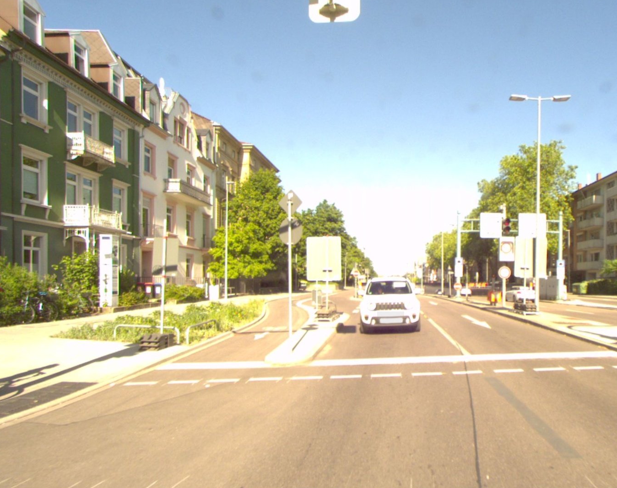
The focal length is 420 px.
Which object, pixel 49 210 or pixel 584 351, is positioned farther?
pixel 49 210

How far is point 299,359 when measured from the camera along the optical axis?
8.85 metres

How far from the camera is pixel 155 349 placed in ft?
32.9

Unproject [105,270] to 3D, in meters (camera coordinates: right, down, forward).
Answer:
(-8.71, 1.30, 20.92)

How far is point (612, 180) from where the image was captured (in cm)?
4500

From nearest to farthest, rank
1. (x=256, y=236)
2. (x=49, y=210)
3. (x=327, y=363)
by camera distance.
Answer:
1. (x=327, y=363)
2. (x=49, y=210)
3. (x=256, y=236)

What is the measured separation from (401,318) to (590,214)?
2061 inches

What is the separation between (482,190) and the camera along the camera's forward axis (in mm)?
59586

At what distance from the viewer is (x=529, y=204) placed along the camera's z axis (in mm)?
47424

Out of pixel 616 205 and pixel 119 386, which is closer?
pixel 119 386

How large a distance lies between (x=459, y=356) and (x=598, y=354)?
2933mm

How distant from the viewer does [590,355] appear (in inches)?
297

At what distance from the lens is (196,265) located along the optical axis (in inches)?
1545

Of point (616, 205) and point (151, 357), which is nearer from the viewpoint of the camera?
point (151, 357)

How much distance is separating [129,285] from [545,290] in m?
32.2

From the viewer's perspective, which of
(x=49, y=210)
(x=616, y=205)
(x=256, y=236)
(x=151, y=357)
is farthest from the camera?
(x=616, y=205)

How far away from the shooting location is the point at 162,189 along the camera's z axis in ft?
113

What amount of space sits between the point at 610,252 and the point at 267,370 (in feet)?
172

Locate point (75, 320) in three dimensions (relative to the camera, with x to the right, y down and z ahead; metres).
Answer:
(-8.52, 3.03, 17.83)

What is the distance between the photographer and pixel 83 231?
2474cm

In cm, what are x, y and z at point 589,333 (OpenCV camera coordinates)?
(765, 241, 989)

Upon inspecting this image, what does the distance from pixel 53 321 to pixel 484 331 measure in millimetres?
15037

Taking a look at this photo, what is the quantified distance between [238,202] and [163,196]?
8.93 m
